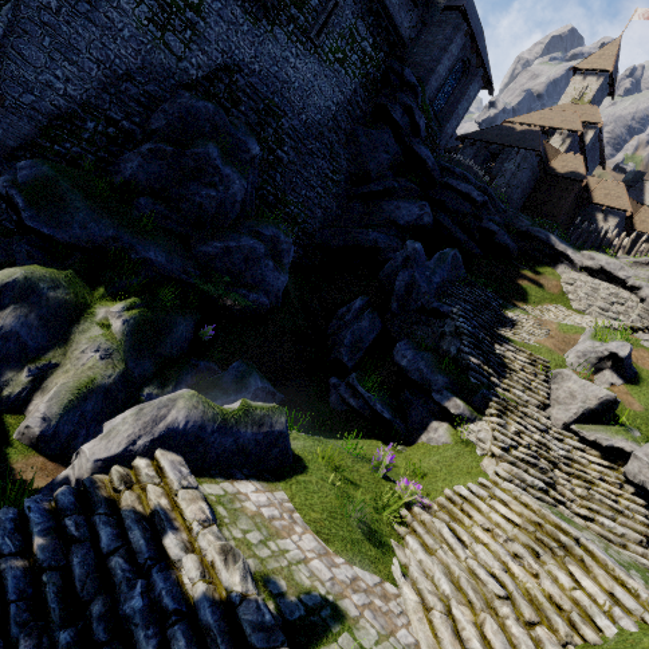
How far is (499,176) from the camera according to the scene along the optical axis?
33.1m

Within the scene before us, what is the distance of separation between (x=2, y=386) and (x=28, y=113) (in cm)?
995

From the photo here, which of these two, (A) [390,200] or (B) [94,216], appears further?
(A) [390,200]

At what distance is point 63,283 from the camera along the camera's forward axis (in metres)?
10.3

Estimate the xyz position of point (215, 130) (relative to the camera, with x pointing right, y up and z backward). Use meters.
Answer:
(-4.13, 7.36, -15.54)

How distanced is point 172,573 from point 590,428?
40.5 feet

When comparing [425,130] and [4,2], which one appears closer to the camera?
[4,2]

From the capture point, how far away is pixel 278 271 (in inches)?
668

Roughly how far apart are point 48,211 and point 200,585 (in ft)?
34.2

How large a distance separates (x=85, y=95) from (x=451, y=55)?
21.4 m

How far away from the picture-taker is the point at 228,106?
57.5 ft

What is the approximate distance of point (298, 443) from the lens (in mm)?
9982

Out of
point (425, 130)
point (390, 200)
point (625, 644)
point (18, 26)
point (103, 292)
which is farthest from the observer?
point (425, 130)

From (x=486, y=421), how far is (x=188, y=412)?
9.06 meters

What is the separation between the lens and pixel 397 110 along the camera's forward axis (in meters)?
23.1

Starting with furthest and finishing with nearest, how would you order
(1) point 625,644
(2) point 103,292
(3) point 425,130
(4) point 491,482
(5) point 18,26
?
1. (3) point 425,130
2. (5) point 18,26
3. (2) point 103,292
4. (4) point 491,482
5. (1) point 625,644

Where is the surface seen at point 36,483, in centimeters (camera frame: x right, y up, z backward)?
(-512, -279, -775)

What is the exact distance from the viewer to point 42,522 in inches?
215

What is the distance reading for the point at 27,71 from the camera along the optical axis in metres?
13.0

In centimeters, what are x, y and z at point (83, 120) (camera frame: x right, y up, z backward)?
(-851, 725, -1436)

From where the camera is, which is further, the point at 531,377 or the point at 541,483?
the point at 531,377

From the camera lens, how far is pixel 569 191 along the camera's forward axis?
108 ft

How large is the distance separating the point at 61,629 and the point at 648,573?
10421mm
